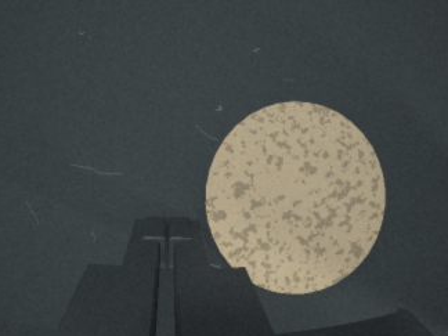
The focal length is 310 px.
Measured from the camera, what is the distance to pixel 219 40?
0.545 feet

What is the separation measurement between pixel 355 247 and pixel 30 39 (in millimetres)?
236

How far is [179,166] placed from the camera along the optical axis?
15.7 cm

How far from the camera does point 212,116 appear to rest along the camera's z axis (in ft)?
0.53

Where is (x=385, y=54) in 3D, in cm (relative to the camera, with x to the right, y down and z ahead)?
(10.6, -7.1, 17.2)

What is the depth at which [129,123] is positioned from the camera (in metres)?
0.16

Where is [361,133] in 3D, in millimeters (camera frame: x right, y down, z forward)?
(78, -19, 161)

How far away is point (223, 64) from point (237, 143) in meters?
0.05

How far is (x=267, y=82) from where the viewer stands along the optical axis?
16.5 centimetres

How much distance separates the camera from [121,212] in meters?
0.15

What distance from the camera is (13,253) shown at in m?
0.15

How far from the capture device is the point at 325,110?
161 mm

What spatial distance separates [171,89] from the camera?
6.36 inches

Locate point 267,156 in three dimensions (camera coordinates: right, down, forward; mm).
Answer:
(22, -6, 156)
